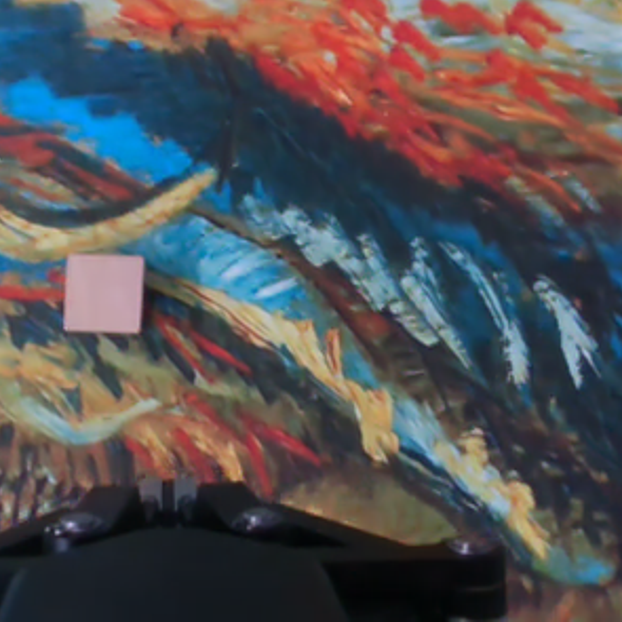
How broad is the small block at <102, 308> in cm? Answer: 2.9 centimetres.
